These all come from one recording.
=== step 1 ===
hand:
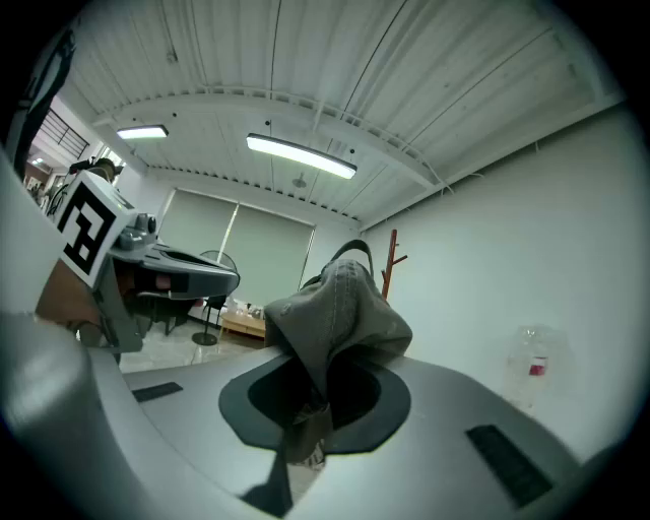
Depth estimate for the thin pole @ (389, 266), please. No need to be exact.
0.8m, roughly.
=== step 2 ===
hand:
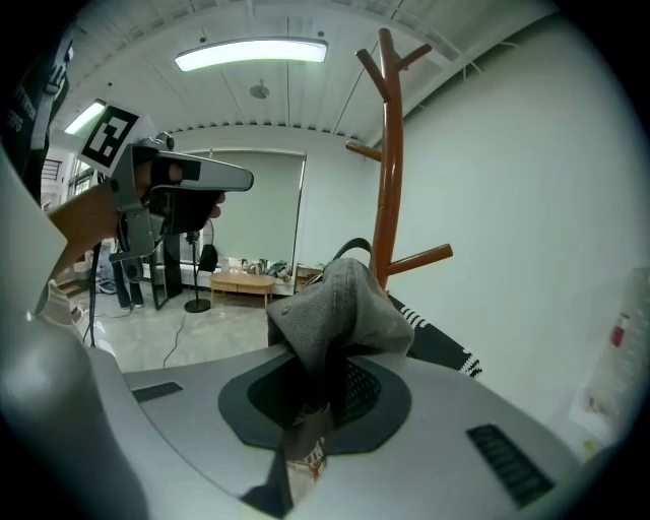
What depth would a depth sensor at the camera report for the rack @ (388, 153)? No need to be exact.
The camera is 0.2m from the rack @ (388, 153).
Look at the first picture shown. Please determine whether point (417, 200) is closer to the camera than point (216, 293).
No
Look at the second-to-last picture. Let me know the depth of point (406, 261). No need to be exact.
I'd estimate 1.9m.
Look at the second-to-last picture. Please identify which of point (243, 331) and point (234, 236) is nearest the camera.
Point (243, 331), it seems.
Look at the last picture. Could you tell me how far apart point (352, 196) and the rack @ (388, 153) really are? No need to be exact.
About 2.5m apart.
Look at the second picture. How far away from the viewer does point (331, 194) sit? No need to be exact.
Maybe 2.4m.
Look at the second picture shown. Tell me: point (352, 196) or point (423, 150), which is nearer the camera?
Point (423, 150) is the nearer one.
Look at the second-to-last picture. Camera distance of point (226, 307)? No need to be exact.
I'd estimate 2.6m.
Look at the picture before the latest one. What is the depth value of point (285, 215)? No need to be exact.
Somewhere near 3.1m.
